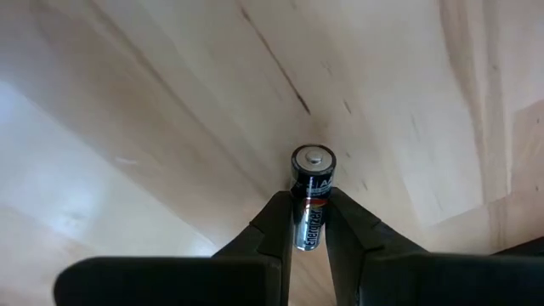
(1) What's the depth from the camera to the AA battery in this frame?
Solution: 9 cm
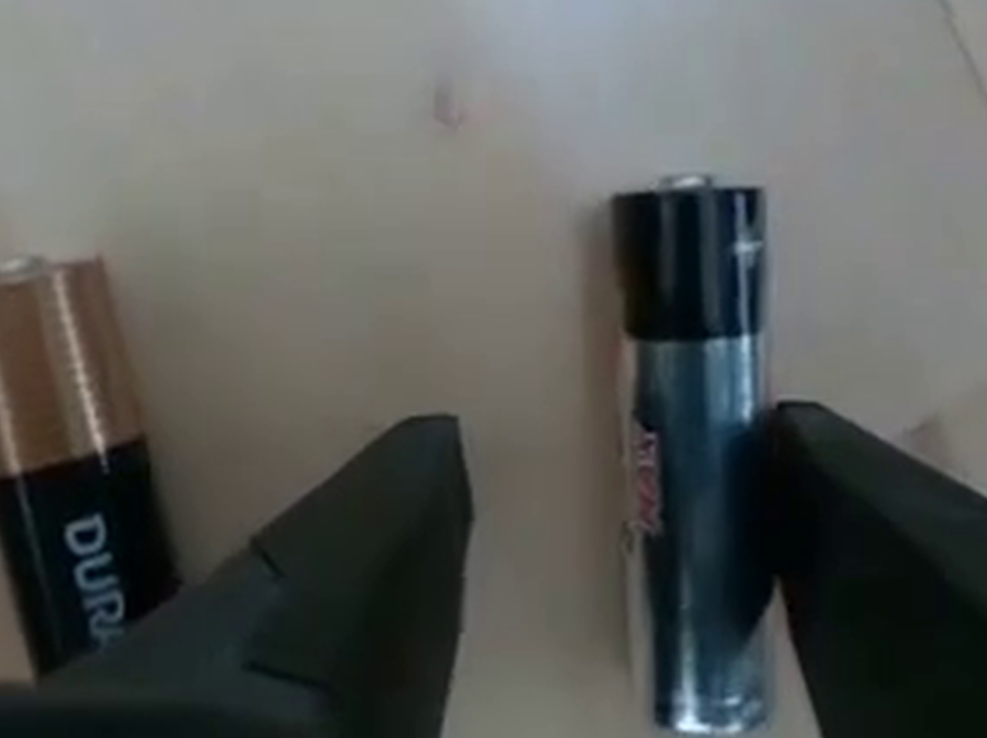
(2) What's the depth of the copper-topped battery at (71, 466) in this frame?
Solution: 9 cm
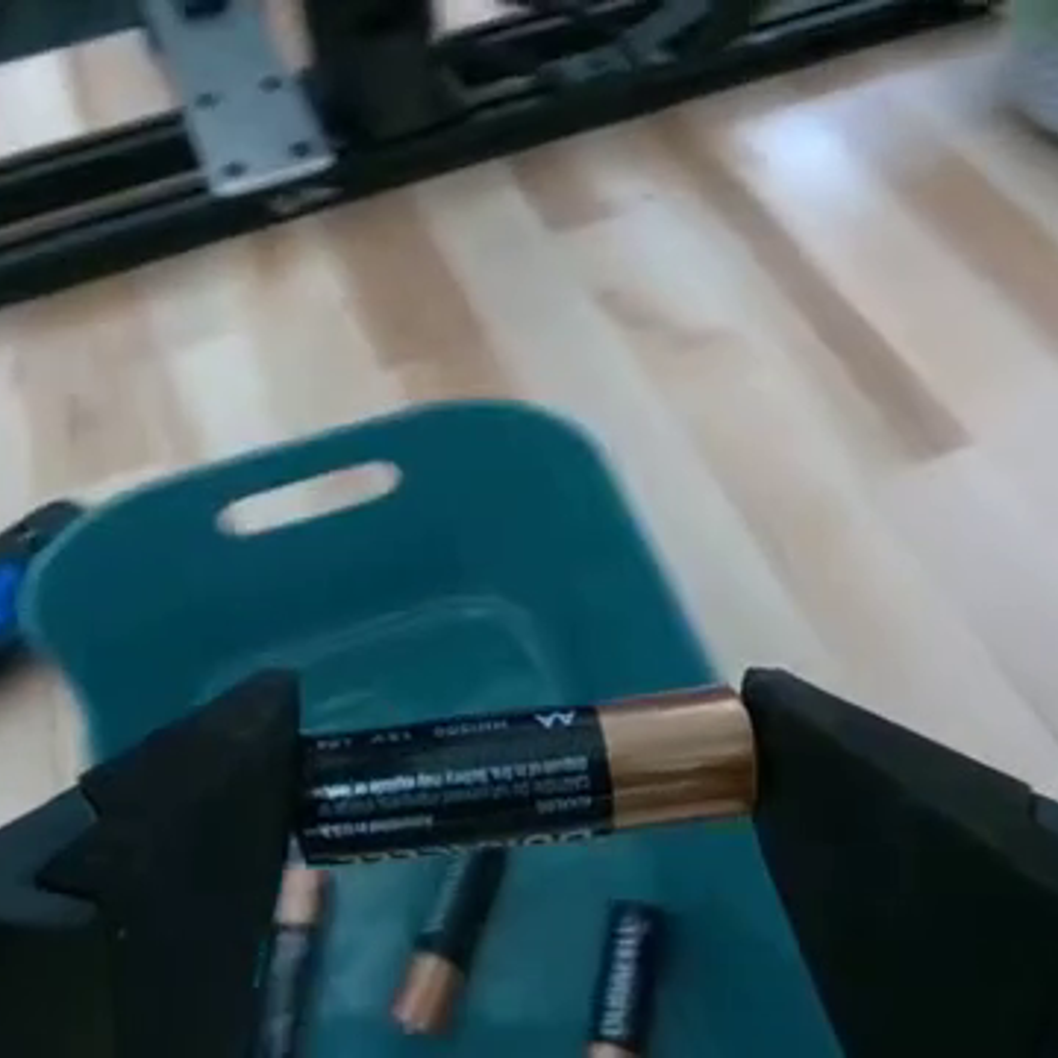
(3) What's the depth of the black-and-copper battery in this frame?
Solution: 10 cm
